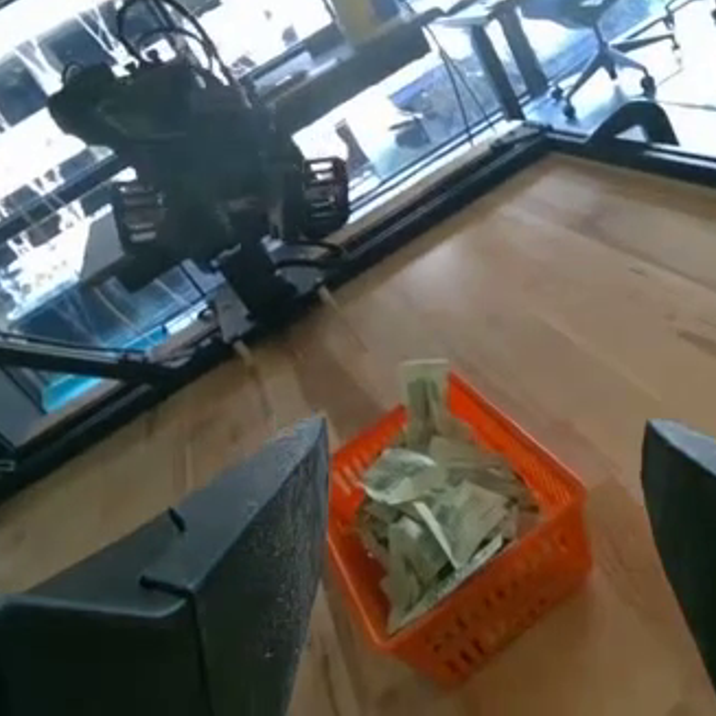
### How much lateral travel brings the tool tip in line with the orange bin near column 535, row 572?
36 mm to the right

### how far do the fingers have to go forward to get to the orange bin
approx. 158 mm

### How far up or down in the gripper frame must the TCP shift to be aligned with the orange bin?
155 mm down

